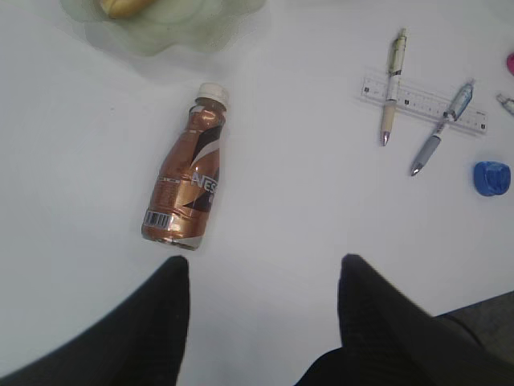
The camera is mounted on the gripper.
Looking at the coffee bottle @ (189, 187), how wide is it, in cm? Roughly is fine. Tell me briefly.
The estimated width of the coffee bottle @ (189, 187) is 5 cm.
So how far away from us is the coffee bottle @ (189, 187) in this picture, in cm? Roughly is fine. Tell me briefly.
The distance between the lens and the coffee bottle @ (189, 187) is 36 cm.
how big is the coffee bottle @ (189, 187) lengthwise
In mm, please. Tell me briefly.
Measured along its longest side, the coffee bottle @ (189, 187) is about 161 mm.
